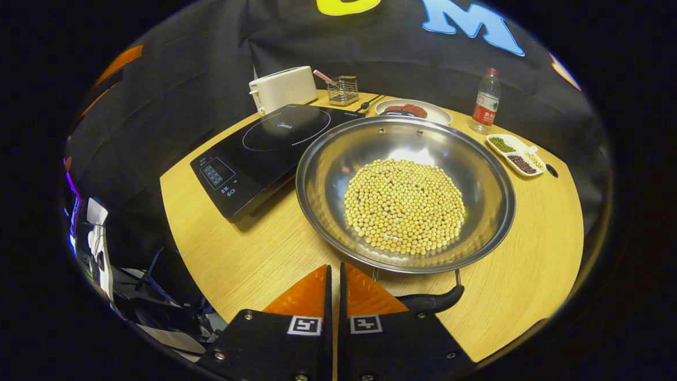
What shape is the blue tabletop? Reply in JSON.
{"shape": "rounded", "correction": "the tabletop is light wood-coloured, not blue"}
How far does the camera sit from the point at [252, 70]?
0.686 meters
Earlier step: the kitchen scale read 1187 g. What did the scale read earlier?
The scale read 1187 g.
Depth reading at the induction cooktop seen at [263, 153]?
0.292 meters
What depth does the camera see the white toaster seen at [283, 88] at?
0.458 meters
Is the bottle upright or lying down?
Upright
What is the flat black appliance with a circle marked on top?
An induction cooktop
